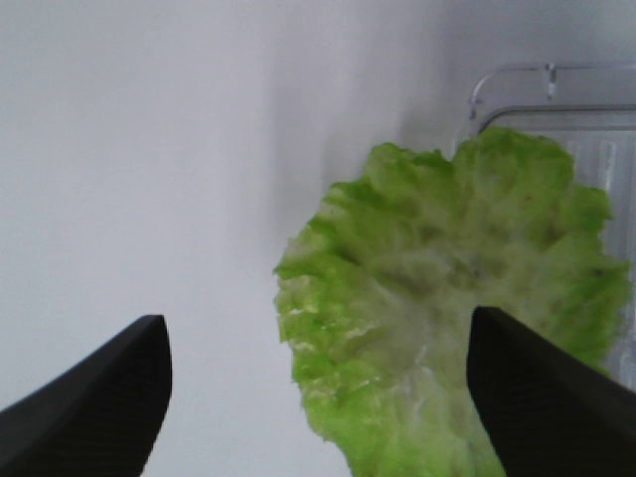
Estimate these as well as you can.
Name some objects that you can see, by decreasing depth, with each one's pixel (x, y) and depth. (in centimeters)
- clear plastic tray: [589, 108]; 17.2 cm
- green lettuce leaf: [379, 293]; 12.8 cm

